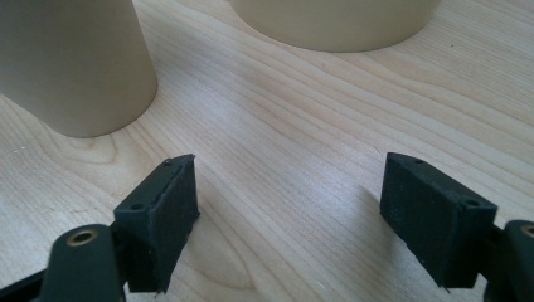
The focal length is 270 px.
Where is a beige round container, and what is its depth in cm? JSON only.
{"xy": [329, 25], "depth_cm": 13.4}
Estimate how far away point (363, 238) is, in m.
0.10
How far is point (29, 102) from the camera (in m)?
0.10
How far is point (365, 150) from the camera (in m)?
0.12
